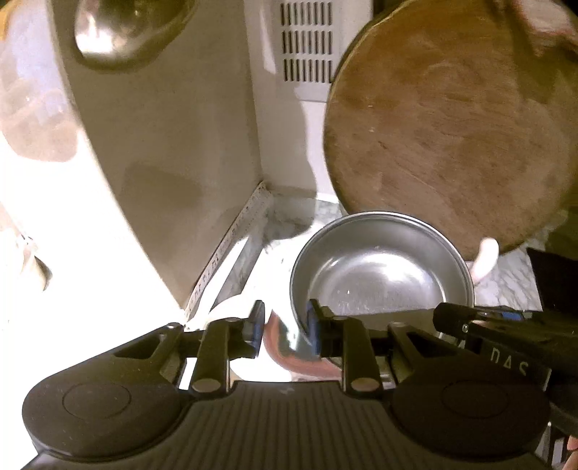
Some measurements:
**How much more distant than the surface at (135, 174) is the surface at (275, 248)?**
0.236m.

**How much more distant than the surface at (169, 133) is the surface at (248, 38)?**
0.066m.

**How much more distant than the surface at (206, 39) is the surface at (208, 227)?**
0.090m.

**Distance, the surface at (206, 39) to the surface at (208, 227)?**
0.193m.

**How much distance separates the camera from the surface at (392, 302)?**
0.179m.

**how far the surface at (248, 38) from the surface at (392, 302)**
0.319m.

